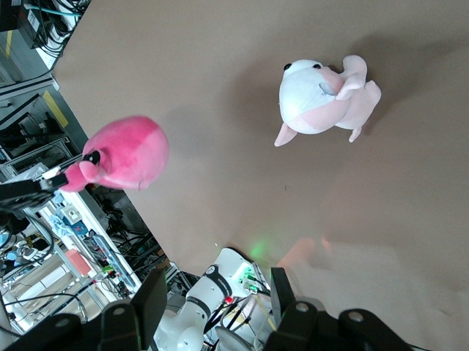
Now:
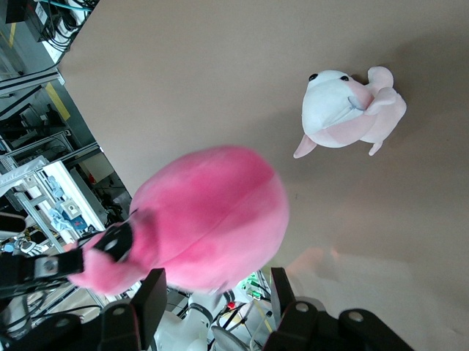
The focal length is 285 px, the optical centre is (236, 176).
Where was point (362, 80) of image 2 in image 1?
[338, 70]
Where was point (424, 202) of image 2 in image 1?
[405, 185]
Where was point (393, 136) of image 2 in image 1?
[372, 122]
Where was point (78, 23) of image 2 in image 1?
[70, 29]
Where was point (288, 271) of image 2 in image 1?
[285, 266]
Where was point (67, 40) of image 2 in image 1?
[60, 46]
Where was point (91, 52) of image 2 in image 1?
[84, 56]
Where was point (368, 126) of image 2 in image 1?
[342, 112]
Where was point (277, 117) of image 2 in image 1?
[262, 110]
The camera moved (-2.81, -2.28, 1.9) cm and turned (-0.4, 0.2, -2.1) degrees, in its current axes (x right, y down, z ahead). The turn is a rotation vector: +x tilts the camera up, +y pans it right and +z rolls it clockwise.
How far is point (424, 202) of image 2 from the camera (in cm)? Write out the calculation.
Same point in image 1: (405, 185)
Lens distortion: small
With the camera's turn undone = (405, 185) rotated by (0.4, -0.2, 2.1) degrees = (403, 189)
Disparity in x = 403 - 424 = -21 px
Pixels from centre = 403 - 236 = 167 px
Depth = (focal length * move right - pixels from centre * move ahead) / disparity = (285 * (-2.81) - 167 * 1.9) / (-21) = (-800.85 - 317.3) / (-21) = -1118.15 / (-21) = 53.2 cm
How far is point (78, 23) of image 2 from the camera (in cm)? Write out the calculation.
Same point in image 1: (70, 29)
Lens distortion: small
With the camera's turn undone = (70, 29) rotated by (0.4, -0.2, 2.1) degrees = (74, 20)
Disparity in x = 74 - 78 = -4 px, too small to triangulate
Estimated depth ~ 96.5 cm
